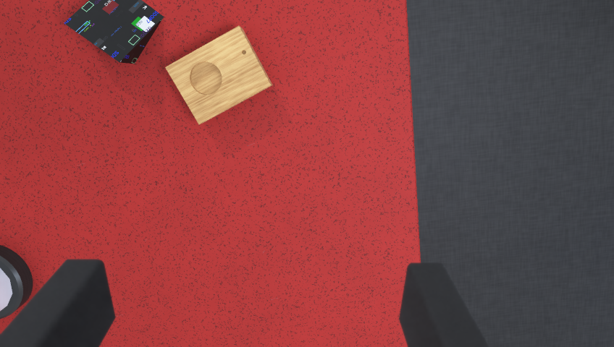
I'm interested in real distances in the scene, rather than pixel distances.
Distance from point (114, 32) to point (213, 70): 101 millimetres
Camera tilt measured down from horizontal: 77°
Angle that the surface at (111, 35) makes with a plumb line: 59°
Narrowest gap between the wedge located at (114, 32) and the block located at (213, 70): 34 millimetres
